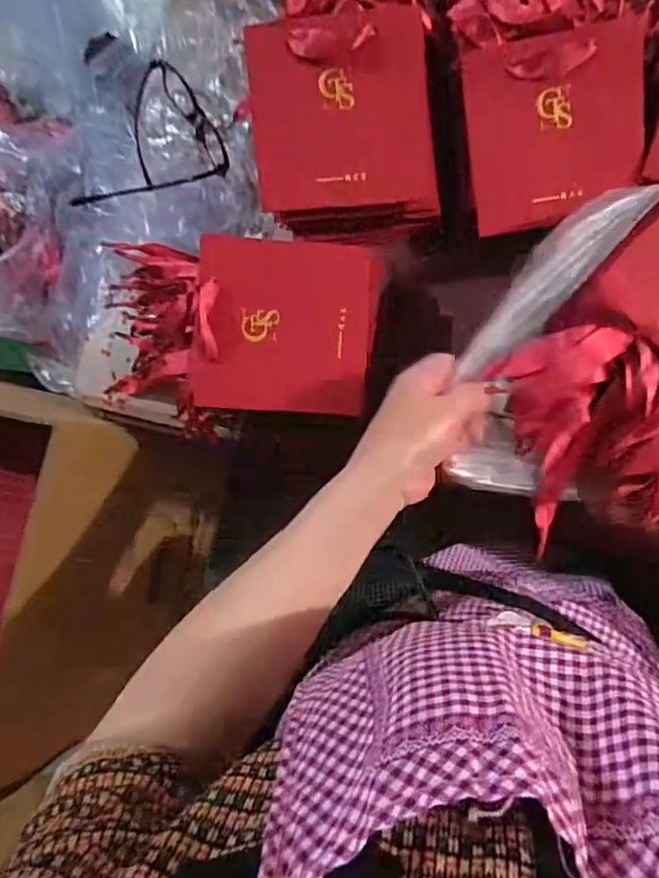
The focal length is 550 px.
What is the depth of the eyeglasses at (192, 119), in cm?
51.3
